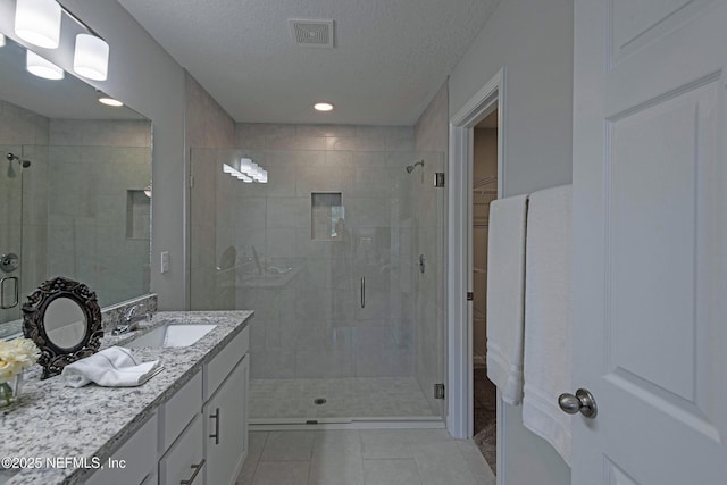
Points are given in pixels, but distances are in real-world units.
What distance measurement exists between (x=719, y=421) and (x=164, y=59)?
2.79 metres

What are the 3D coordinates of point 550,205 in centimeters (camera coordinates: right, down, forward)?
(61, -12, 127)

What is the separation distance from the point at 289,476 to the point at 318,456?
0.25 m

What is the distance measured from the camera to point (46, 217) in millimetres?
1453

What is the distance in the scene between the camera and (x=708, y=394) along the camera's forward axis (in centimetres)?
63

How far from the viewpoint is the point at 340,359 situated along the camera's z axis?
3.33m

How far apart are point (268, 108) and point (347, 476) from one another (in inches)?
110

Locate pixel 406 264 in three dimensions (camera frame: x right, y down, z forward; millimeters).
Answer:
(365, 185, 3309)

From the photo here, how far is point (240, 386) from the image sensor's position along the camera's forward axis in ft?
6.72

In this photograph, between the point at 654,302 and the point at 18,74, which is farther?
the point at 18,74

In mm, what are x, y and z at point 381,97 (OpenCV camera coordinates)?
(138, -1143, 3037)

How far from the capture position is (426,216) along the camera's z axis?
3037 millimetres

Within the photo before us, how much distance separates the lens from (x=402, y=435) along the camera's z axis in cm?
263

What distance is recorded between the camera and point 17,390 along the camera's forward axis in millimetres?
1046

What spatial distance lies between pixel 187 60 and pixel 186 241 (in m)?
1.16

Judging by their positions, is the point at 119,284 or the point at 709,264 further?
the point at 119,284

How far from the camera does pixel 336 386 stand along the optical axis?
10.6ft

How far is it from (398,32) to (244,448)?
2.45m

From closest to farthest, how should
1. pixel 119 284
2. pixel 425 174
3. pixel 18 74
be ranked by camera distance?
1. pixel 18 74
2. pixel 119 284
3. pixel 425 174

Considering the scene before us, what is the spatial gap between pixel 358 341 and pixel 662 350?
109 inches

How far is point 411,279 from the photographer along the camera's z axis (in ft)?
10.9

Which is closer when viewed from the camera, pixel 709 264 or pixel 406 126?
pixel 709 264

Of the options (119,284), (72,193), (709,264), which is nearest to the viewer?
(709,264)
